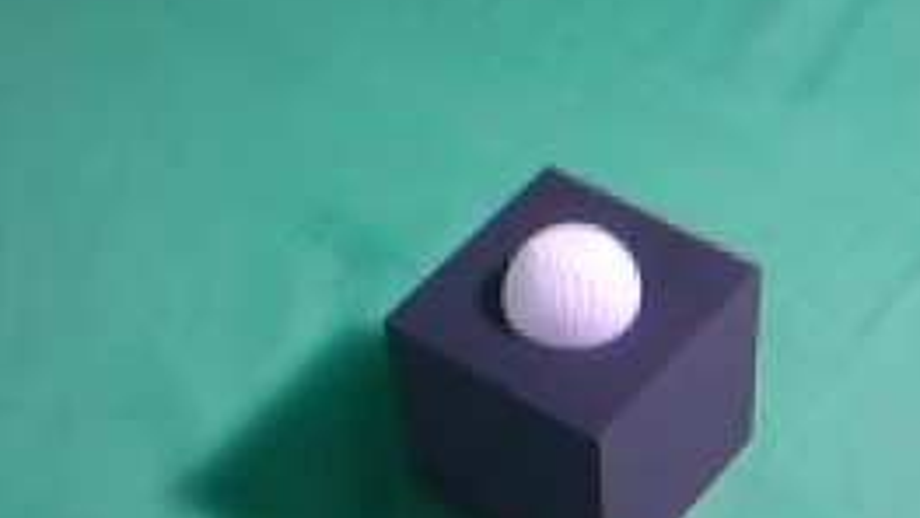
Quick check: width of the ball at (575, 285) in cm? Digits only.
4.0
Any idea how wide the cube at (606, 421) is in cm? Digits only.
11.0
